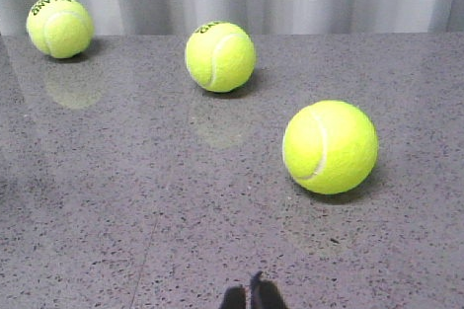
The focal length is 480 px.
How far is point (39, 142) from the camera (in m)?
0.42
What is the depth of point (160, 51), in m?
0.57
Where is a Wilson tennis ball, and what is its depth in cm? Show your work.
Pixel: (60, 27)
Endpoints: (46, 54), (73, 0)
Span in the image = sqrt((73 - 46)^2 + (54 - 0)^2) = 60 px
Real span: about 6.5 cm
Depth = focal length * real span / span in the image = 480 * 6.5 / 60 = 52.0 cm
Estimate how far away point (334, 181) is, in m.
0.33
